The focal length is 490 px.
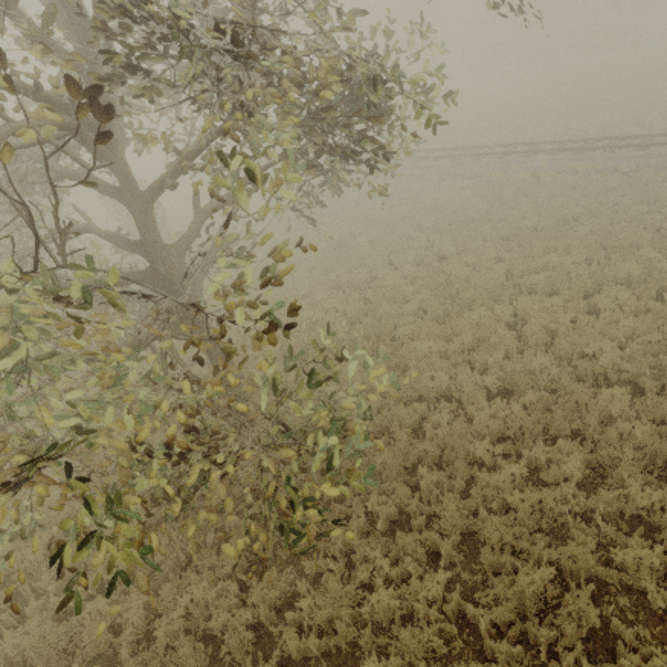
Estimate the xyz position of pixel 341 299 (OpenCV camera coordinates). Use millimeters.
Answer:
(275, -1089, 14817)

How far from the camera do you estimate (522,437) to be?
8825 mm

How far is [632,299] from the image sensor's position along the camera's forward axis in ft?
35.8

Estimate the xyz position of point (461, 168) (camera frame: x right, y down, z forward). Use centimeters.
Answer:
(644, -830, 2329)

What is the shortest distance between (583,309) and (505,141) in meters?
19.0

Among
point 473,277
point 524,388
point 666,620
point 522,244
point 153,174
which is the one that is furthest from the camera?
point 153,174

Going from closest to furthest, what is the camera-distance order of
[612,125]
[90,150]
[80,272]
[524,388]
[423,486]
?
[80,272] < [90,150] < [423,486] < [524,388] < [612,125]

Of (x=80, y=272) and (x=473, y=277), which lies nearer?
(x=80, y=272)

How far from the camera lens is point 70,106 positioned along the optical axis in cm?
654

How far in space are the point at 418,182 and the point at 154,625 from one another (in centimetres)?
2084

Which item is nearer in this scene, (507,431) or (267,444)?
(267,444)

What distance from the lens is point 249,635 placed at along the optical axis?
6859 millimetres

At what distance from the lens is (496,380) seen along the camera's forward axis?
32.7 ft

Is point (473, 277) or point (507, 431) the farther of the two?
point (473, 277)

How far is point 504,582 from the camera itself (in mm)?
6746

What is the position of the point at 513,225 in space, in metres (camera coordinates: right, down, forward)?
(6.15, -3.73, 15.90)

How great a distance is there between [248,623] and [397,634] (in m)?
2.10

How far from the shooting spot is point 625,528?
23.0 ft

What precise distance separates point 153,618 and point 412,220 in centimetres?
1546

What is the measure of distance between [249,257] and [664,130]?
2507cm

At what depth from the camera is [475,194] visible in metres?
19.4
